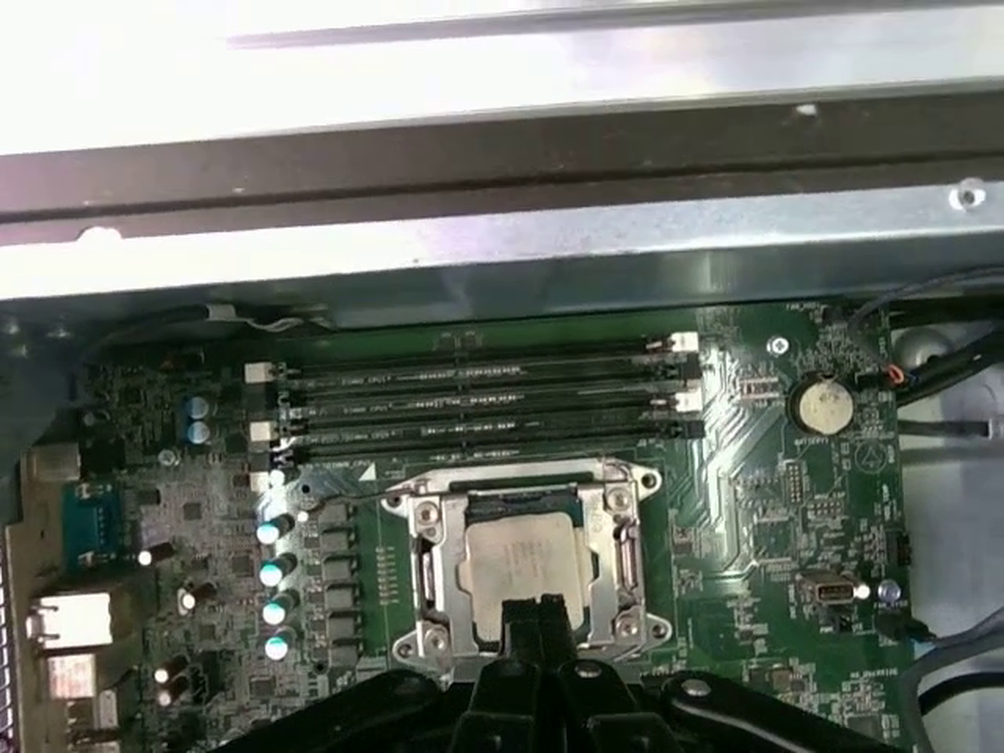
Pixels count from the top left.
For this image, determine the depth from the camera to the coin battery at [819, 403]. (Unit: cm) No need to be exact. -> Maybe 23 cm.
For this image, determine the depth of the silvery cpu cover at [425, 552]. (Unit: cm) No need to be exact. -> Maybe 22 cm.
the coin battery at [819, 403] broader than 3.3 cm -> No
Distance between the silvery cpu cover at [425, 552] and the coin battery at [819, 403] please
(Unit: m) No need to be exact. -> I get 0.15 m.
